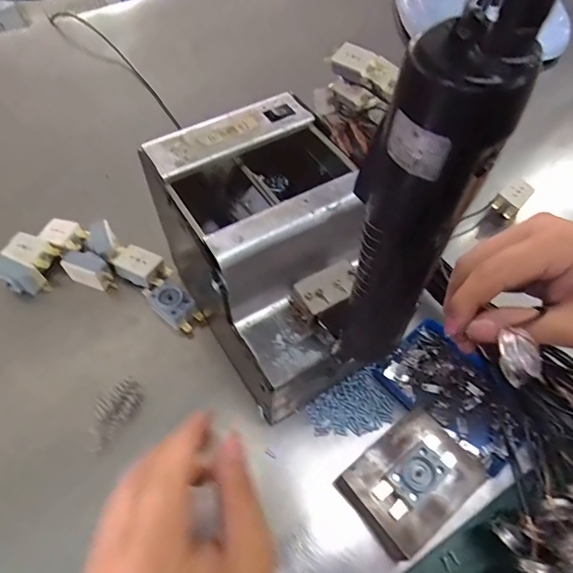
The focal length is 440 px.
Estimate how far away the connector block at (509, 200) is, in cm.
44.1
